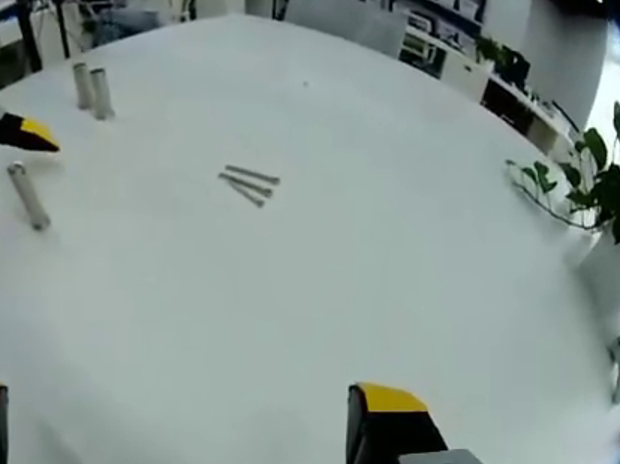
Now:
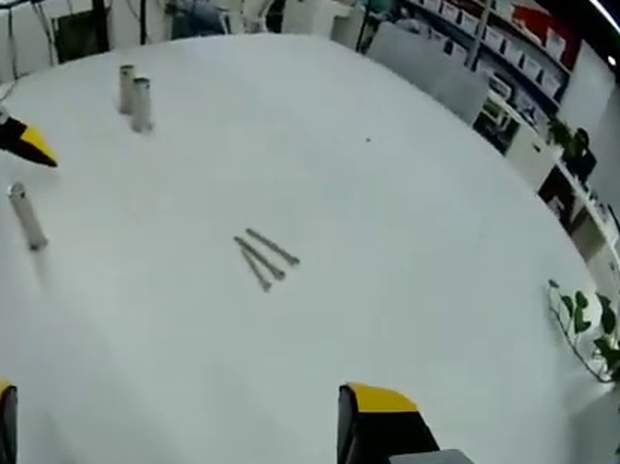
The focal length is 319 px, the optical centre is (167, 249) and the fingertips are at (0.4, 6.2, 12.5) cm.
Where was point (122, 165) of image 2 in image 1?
[98, 146]
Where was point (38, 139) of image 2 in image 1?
[37, 127]
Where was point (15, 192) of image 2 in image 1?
[18, 169]
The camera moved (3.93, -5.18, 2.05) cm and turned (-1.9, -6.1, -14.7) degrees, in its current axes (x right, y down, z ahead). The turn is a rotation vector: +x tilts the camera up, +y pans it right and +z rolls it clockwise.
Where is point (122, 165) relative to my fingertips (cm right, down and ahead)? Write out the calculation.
In image 1: (98, 146)
Lens distortion: small
Corrected for the turn = (98, 146) rotated by (1.9, 6.1, 14.7) degrees = (161, 126)
Shift in x = 161 - 122 = 39 px
Pixels from centre = 161 - 167 = -6 px
Depth = (focal length × move right - pixels from centre × move ahead) / shift = (319 × 3.93 - (-6) × 2.05) / 39 = (1253.67 - (-12.3)) / 39 = 1265.97 / 39 = 32.5 cm
Right of the camera ≈ -4.8 cm
Down from the camera ≈ -8.9 cm
Offset = (right, down, depth) - fingertips = (-4.8, -8.9, 32.5) - (0.4, 6.2, 12.5) = (-5.2, -15.1, 20.0) cm
Is that point where the fingertips would close? no
